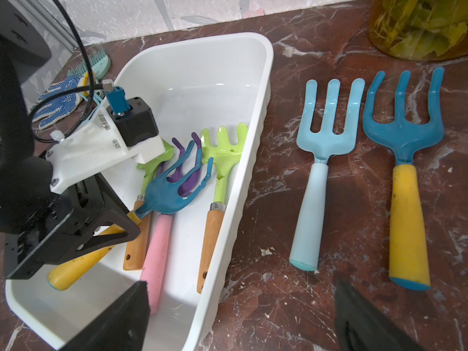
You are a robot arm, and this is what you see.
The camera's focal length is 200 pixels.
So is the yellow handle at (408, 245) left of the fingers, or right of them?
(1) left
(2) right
(2) right
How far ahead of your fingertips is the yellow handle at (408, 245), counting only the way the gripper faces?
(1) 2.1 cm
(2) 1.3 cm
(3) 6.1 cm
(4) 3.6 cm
(3) 6.1 cm
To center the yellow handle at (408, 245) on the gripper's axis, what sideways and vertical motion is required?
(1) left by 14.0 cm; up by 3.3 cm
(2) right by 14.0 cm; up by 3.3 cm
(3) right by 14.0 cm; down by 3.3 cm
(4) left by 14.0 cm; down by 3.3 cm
(3) right by 14.0 cm; down by 3.3 cm
